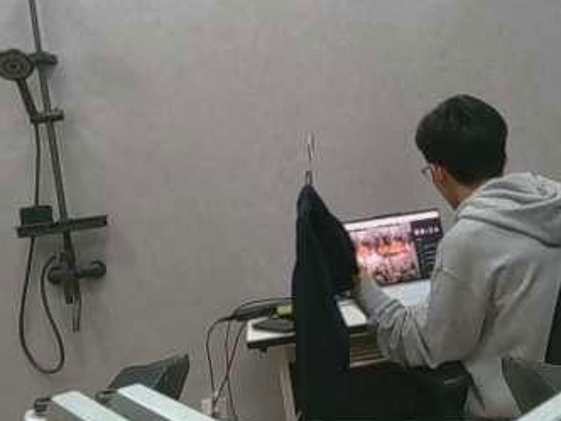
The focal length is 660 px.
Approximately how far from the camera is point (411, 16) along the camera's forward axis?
2329 mm

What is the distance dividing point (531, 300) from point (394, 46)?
128.9 cm

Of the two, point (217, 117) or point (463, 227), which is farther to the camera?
point (217, 117)

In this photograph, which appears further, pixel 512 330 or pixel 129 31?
pixel 129 31

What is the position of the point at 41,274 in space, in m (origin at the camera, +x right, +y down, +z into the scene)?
(-0.820, 0.222, 2.323)

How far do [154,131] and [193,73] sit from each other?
240 mm

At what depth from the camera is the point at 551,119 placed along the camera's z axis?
2.357m

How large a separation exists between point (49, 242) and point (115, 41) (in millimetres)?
727

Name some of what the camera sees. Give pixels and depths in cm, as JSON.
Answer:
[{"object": "laptop", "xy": [391, 246], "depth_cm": 216.3}, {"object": "coat", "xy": [320, 295], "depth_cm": 125.3}]

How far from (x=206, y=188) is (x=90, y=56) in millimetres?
599

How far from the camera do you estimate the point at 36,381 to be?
2.340 metres

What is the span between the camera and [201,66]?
2316 mm

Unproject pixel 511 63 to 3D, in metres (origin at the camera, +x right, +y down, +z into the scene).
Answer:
(0.832, -0.530, 2.345)

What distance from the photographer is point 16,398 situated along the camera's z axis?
92.05 inches

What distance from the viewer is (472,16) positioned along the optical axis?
2335mm

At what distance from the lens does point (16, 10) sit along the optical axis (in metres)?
2.291

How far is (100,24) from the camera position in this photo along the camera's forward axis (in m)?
2.300
